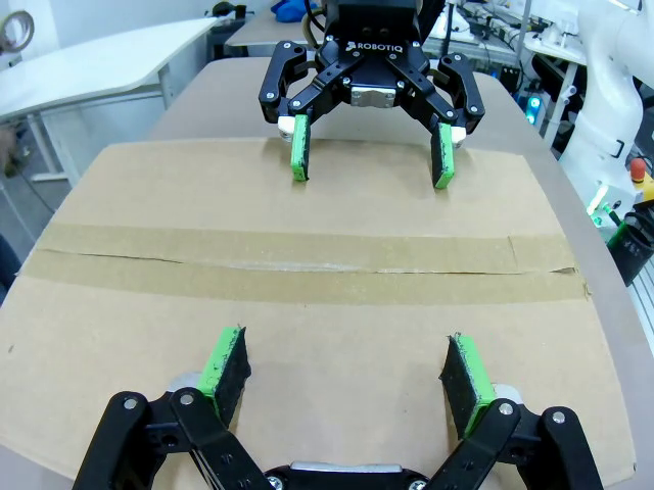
**Question:** Please tell me the depth of the spot at column 332, row 273 as seen from the camera. Tell me briefly.
**Answer:** 18.7 centimetres or so.

**Question:** In terms of distance from the camera, does the box at column 337, row 219 exceed the spot at column 322, row 299?
**Answer:** yes

**Question:** How much distance lies between the spot at column 172, row 246 and the box at column 337, row 219, point to point? Tell me briefly.
**Answer:** It's about 9.7 centimetres.

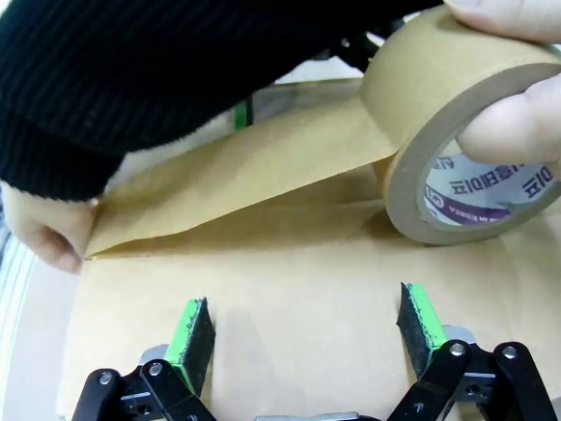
**Question:** Please tell me the depth of the spot at column 367, row 240 as seen from the camera. Tell me briefly.
**Answer:** 15.8 centimetres or so.

**Question:** In terms of distance from the camera, does the spot at column 484, row 363 exceed the spot at column 233, row 267?
**Answer:** no

**Question:** How much distance lies between the spot at column 64, row 406 and the spot at column 515, row 323, point to point? Tell me briefly.
**Answer:** It's about 19.8 centimetres.

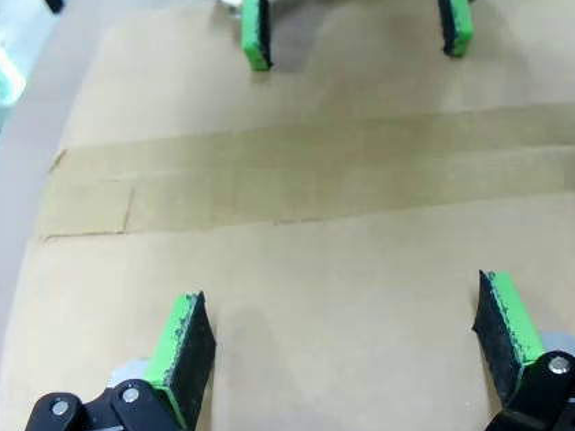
**Question:** Please tell me the depth of the spot at column 399, row 30 as seen from the camera. Tell me briefly.
**Answer:** 22.3 centimetres or so.

**Question:** In terms of distance from the camera, does the spot at column 471, row 283 exceed the spot at column 425, row 166?
**Answer:** no

**Question:** How much distance lies between the spot at column 36, row 88 and the spot at column 327, row 401, point to point? Tell me briefly.
**Answer:** It's about 41.4 centimetres.

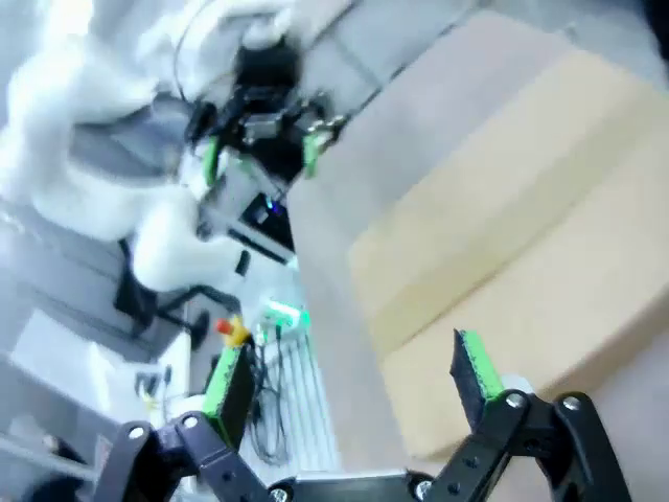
**Question:** Please tell me the depth of the spot at column 480, row 176 as seen from the camera. Tell me briefly.
**Answer:** 32.9 centimetres or so.

**Question:** In terms of distance from the camera, does the spot at column 458, row 255 exceed the spot at column 179, row 278?
**Answer:** no

**Question:** How much distance lies between the box at column 503, row 261 and the spot at column 168, row 479, point to point? Tell me briefly.
**Answer:** It's about 26.8 centimetres.

